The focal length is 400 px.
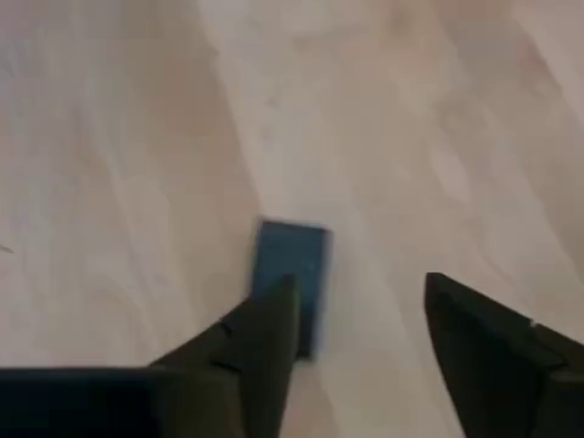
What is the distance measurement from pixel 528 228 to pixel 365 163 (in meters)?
0.09

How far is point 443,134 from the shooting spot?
21.2cm

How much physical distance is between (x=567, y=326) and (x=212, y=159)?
19.8cm

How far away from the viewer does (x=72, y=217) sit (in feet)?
0.69

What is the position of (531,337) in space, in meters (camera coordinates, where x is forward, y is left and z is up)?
(0.066, -0.042, -0.021)

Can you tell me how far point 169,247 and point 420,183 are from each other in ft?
0.44

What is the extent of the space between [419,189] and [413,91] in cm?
5.9

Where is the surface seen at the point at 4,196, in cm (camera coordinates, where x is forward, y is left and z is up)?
(21.4, 14.7, 1.2)

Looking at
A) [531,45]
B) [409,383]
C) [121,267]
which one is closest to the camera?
[409,383]

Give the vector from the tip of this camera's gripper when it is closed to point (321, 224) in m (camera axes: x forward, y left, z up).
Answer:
(0.094, 0.004, 0.016)

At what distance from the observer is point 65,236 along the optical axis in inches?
8.15

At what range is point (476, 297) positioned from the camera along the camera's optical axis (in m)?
0.09

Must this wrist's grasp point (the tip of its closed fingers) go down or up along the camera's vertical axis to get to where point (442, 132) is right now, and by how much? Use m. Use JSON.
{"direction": "up", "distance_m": 0.067}

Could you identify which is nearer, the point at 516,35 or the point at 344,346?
the point at 344,346

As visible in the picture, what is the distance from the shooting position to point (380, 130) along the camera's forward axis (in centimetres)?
21.5

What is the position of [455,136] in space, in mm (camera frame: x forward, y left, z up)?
(212, -90, 45)

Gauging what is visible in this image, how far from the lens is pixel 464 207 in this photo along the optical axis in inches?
7.91

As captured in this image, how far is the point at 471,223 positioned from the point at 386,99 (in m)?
0.08

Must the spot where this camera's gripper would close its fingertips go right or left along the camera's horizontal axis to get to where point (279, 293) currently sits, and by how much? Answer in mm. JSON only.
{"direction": "left", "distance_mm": 22}

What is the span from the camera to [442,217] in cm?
20.0

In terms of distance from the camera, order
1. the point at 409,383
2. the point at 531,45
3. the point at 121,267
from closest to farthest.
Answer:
1. the point at 409,383
2. the point at 121,267
3. the point at 531,45

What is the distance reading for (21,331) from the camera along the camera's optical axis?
19.5cm

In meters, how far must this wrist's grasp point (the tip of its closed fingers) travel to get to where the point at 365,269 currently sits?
0.09

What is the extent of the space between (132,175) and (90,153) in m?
0.03

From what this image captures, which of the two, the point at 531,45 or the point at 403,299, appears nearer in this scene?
the point at 403,299

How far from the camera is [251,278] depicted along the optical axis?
0.601 feet
